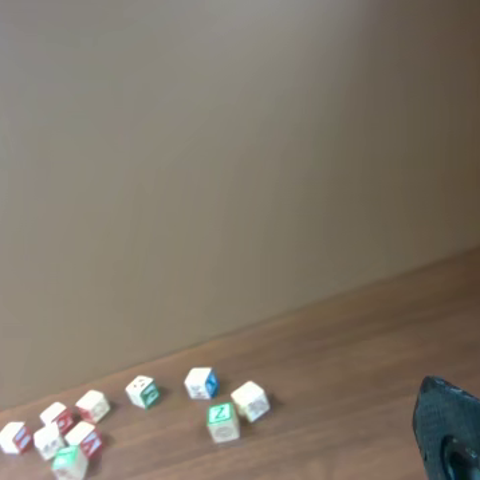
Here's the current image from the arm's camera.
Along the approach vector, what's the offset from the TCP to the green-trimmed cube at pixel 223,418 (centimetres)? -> The green-trimmed cube at pixel 223,418 is 30.0 cm ahead.
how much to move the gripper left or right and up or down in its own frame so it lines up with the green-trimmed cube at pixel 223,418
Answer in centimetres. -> It's 1.9 cm right and 33.0 cm down.
